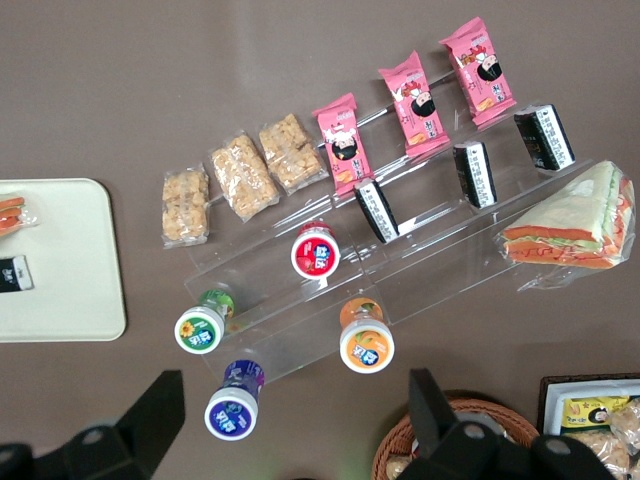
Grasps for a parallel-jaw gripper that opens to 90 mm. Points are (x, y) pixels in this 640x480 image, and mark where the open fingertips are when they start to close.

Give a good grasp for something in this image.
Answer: [[356, 217], [393, 200]]

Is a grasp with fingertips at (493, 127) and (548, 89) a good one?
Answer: No

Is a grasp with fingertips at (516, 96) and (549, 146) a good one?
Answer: No

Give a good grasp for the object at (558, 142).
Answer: [[519, 158], [567, 131]]

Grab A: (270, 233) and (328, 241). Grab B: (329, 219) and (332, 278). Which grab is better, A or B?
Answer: B

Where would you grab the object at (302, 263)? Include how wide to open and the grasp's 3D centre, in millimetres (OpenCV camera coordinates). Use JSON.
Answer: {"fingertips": [[285, 245], [347, 254]], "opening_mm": 75, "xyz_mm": [-10, 12, 465]}

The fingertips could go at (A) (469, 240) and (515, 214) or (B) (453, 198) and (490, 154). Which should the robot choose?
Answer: B

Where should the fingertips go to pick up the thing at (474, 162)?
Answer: [[443, 189], [499, 162]]

